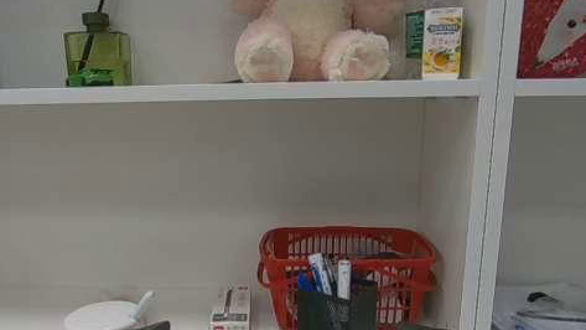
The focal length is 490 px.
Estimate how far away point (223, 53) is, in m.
0.778
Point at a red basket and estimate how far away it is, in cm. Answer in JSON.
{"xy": [404, 277], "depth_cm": 66.6}
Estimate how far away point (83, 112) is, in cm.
62.6
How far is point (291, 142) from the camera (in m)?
0.804
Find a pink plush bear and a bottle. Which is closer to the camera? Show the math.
Pink plush bear: pixel (325, 8), depth ≈ 63.9 cm
Bottle: pixel (97, 51), depth ≈ 75.3 cm
Depths: 63.9 < 75.3
Answer: pink plush bear
